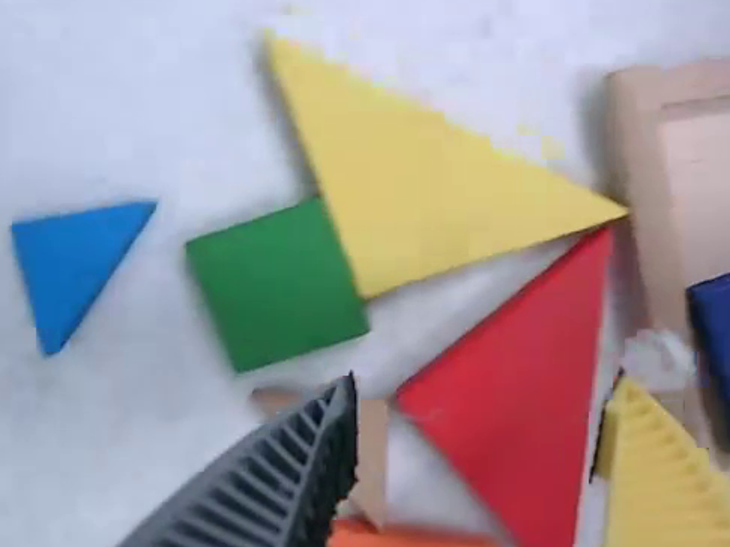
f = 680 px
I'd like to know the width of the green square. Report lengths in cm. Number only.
3.6
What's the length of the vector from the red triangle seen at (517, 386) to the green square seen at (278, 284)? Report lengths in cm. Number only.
6.5
